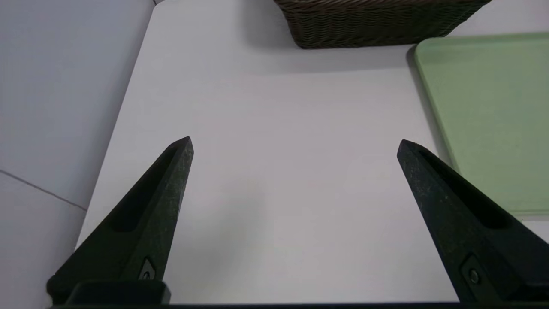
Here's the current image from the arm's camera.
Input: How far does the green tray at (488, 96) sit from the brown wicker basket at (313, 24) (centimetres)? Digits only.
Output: 24.9
